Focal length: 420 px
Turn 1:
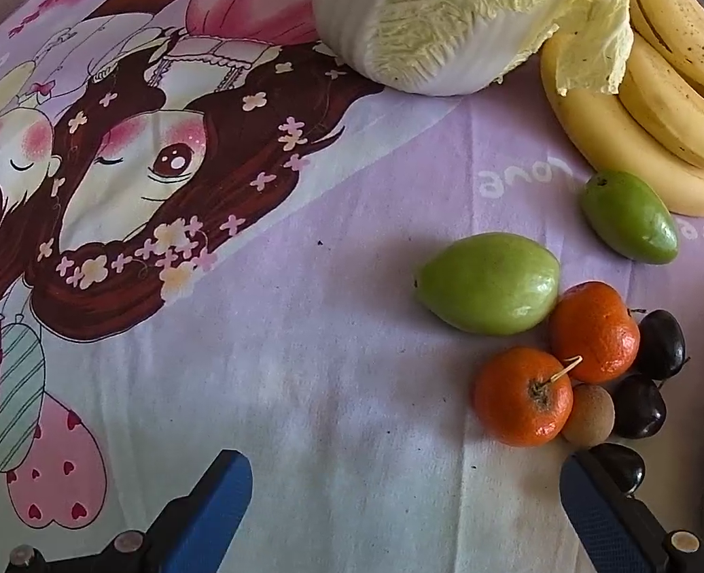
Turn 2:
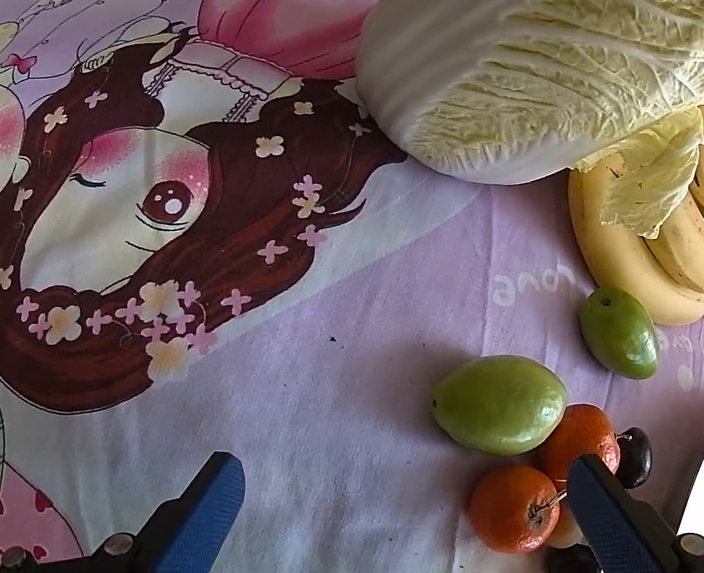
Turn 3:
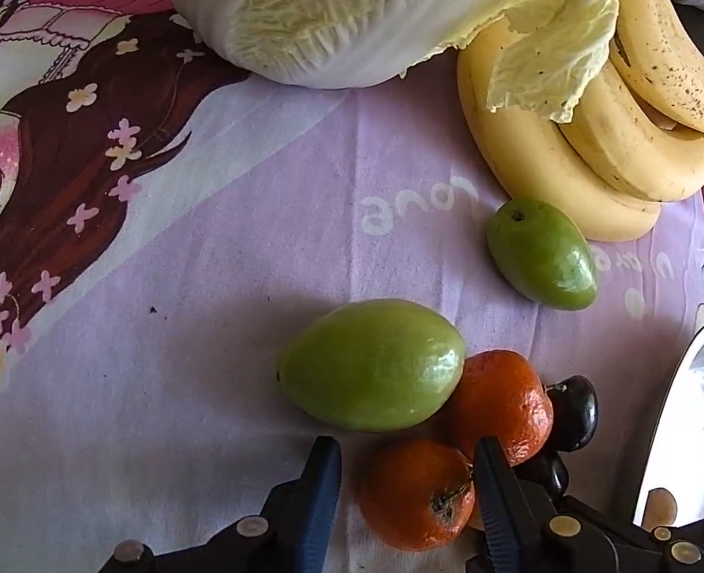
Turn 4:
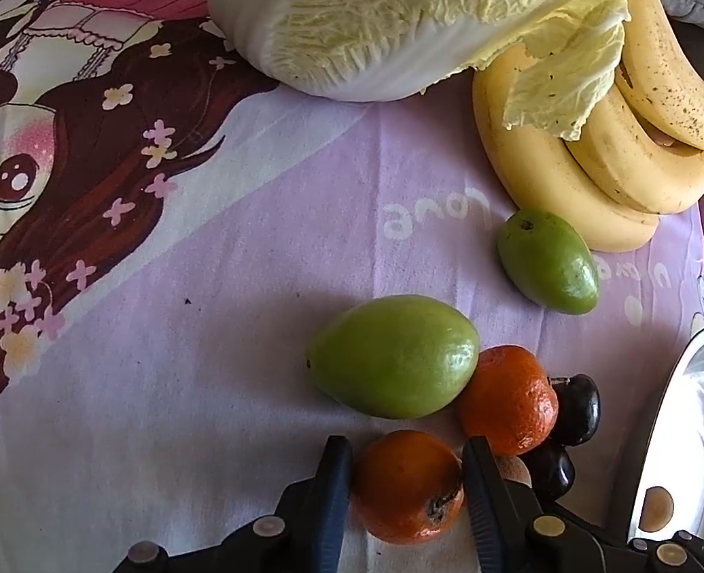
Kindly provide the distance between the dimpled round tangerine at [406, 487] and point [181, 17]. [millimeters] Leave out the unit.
215
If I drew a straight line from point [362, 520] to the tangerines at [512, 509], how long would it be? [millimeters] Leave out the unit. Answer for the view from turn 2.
56
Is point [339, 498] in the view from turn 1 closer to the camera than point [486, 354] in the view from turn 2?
Yes
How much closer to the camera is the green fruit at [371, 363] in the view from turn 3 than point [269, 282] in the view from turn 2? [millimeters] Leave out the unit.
52
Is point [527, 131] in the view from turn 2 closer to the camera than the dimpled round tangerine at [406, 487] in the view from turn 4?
No
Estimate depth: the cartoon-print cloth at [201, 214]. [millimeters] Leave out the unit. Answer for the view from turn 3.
129
